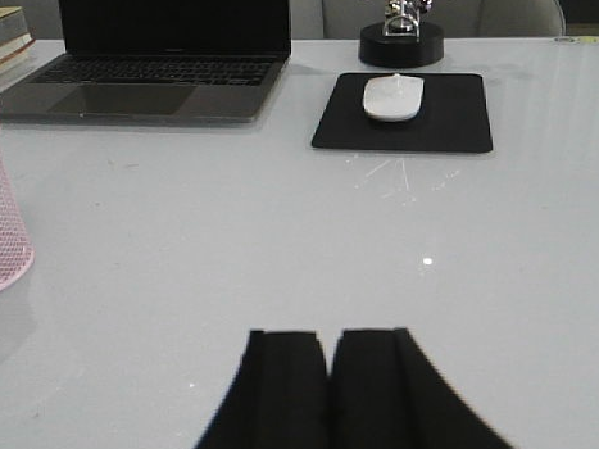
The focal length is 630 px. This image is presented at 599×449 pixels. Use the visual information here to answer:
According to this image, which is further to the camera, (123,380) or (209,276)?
(209,276)

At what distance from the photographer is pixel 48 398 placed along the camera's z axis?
33.8 cm

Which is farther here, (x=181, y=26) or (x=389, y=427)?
(x=181, y=26)

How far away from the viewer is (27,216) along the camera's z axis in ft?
1.635

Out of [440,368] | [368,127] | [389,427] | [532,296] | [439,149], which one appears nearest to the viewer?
[389,427]

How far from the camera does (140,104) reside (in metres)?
0.663

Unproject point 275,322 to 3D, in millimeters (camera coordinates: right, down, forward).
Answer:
(-14, 58, 377)

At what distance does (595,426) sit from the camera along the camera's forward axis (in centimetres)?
30.0

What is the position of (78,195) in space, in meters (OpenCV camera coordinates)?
(-0.179, -0.024, 0.522)

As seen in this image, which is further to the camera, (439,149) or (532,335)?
(439,149)

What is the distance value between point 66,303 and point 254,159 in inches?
8.58

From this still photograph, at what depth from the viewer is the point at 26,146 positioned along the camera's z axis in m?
0.609

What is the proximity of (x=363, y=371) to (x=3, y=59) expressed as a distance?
826 millimetres

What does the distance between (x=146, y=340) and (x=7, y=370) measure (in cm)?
7.5

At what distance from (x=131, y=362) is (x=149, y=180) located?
0.218m

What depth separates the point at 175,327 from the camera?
37.8 centimetres

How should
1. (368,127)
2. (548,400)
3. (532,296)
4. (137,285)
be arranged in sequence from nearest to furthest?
(548,400) → (532,296) → (137,285) → (368,127)

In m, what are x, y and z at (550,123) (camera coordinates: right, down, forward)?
(0.238, -0.095, 0.591)

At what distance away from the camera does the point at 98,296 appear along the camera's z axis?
40.8 centimetres

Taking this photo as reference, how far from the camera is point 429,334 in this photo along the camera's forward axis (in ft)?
1.180

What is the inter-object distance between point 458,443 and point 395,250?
35.6 centimetres

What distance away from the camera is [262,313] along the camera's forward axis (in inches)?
15.12

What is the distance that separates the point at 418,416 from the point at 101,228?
42.6cm
